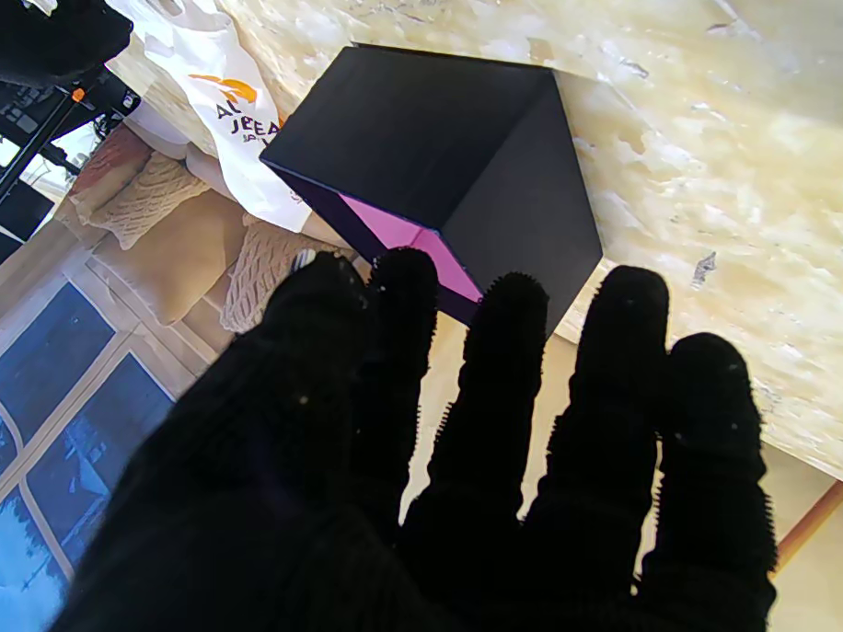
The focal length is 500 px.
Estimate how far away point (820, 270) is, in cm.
19.0
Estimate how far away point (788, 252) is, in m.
0.19
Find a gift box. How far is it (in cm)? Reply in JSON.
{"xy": [432, 156], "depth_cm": 19.5}
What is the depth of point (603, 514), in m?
0.11
